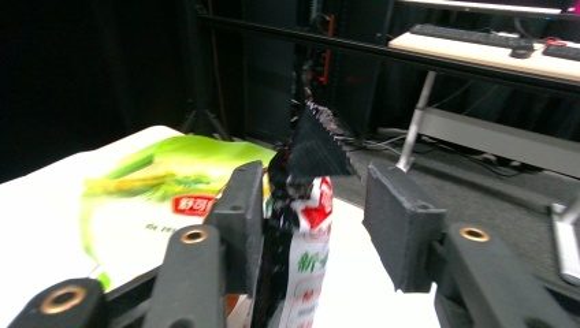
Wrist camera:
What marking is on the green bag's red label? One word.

Writing

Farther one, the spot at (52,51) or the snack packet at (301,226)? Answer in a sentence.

Between the snack packet at (301,226) and the spot at (52,51), the one that lies farther from the camera is the spot at (52,51).

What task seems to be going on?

The gripper seems to be picking up a packet from the table.

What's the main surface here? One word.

Table

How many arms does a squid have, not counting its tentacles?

Eight arms

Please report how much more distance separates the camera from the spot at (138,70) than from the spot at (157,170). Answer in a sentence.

The depth of the spot at (138,70) exceeds that of the spot at (157,170) by 1.089 meters.

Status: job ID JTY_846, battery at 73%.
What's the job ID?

The job ID is JTY_846.

